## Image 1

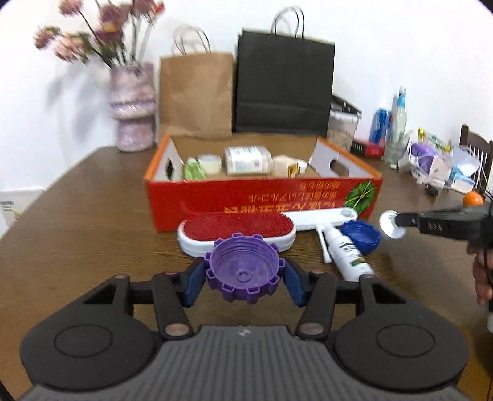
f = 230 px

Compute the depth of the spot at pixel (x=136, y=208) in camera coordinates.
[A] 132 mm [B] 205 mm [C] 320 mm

[C]

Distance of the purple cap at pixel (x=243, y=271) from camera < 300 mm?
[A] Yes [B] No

[A]

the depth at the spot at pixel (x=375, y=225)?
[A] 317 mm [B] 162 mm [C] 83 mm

[A]

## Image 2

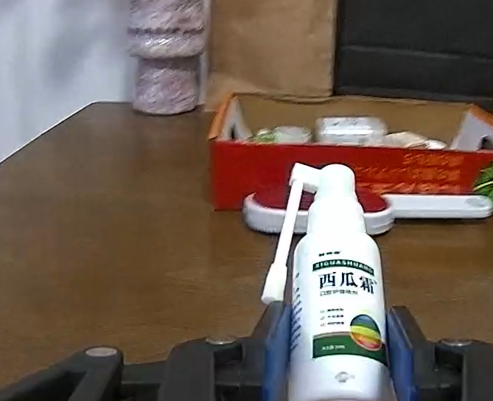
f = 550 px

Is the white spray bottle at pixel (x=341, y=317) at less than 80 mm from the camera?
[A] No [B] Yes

[A]

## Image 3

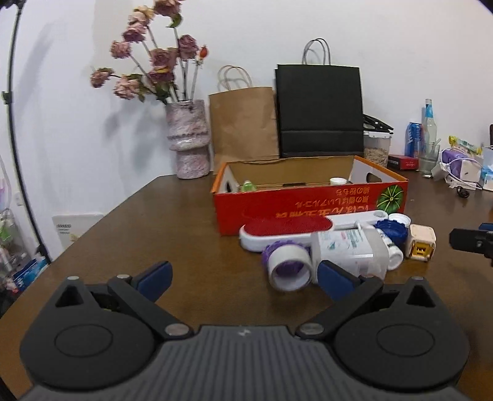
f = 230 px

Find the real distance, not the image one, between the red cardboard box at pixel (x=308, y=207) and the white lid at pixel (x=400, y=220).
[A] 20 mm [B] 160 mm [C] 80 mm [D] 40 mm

[B]

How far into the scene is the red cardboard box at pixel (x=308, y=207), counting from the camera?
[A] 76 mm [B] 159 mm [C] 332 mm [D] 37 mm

[C]

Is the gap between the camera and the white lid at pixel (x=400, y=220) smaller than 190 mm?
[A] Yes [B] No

[B]

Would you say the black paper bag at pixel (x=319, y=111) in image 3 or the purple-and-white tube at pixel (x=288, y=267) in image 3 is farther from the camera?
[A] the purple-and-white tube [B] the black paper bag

[B]

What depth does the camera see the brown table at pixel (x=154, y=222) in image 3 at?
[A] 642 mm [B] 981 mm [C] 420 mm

[C]

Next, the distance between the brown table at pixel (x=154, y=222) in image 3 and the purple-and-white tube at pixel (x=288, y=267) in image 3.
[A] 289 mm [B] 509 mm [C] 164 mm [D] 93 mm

[A]

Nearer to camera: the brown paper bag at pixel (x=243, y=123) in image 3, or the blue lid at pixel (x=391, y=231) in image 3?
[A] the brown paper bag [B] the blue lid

[B]

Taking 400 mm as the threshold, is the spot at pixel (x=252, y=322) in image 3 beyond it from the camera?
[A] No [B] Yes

[A]

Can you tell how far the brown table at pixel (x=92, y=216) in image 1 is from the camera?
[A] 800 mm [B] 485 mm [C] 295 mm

[C]

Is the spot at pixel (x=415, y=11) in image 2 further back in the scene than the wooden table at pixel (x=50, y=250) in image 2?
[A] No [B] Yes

[B]

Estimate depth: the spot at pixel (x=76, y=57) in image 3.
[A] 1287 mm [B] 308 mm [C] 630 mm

[C]

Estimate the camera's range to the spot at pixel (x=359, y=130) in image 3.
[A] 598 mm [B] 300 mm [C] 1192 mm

[A]

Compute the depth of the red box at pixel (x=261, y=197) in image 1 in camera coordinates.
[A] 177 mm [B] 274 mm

[B]

